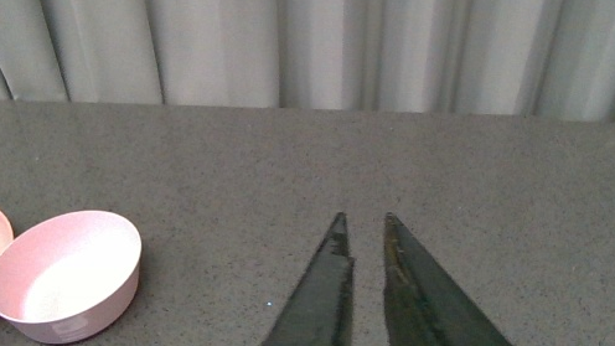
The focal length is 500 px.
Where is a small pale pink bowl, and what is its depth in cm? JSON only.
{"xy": [62, 282], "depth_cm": 44.2}
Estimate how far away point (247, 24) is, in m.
0.66
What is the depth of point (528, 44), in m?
0.67
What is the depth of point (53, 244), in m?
0.45
